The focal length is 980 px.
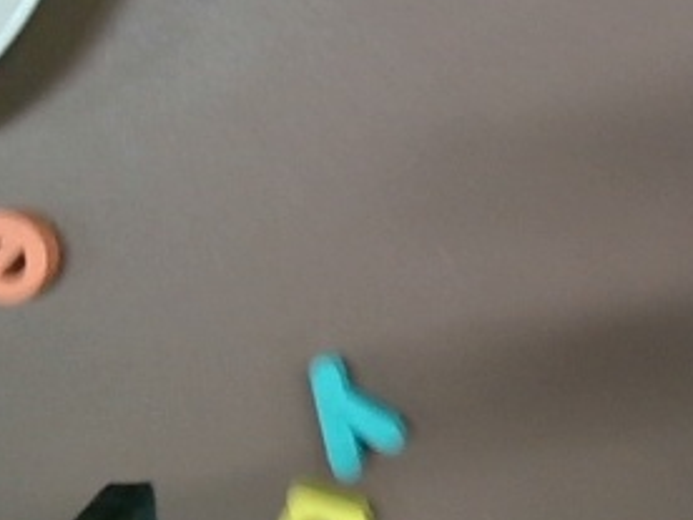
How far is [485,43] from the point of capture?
26.9 centimetres

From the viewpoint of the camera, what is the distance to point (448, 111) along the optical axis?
0.902 ft

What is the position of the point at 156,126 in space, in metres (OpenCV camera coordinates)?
(-0.053, -0.039, 0.289)

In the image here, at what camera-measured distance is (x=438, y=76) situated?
27.3cm

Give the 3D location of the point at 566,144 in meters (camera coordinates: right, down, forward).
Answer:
(0.063, -0.033, 0.272)

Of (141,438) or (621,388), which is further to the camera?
(141,438)

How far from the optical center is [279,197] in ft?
0.945

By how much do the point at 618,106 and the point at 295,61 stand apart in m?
0.093

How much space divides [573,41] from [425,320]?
0.092 m

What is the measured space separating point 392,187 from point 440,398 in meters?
0.065

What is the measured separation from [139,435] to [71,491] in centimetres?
2.8

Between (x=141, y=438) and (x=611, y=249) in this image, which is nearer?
(x=611, y=249)

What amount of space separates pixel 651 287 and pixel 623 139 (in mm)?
45

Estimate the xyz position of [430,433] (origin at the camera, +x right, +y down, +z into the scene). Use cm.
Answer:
(2.6, 5.2, 29.8)

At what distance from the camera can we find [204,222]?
0.293 metres

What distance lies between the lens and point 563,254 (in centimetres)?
27.9

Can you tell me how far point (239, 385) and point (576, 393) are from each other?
10.0 cm

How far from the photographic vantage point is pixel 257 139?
285mm

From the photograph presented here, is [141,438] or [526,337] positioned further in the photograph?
[141,438]

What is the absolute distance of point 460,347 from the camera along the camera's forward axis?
11.43 inches

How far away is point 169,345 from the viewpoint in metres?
0.303
